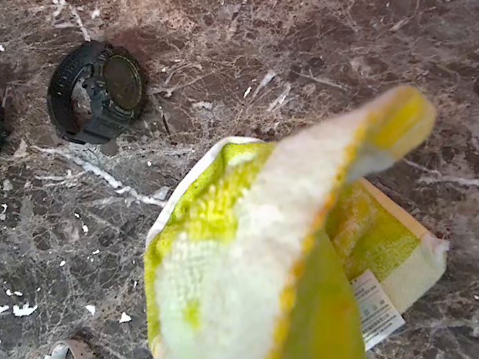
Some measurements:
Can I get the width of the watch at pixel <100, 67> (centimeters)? Somewhere near 7.7 centimeters.
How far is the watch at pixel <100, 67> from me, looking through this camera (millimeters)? Estimated at 321 millimeters.
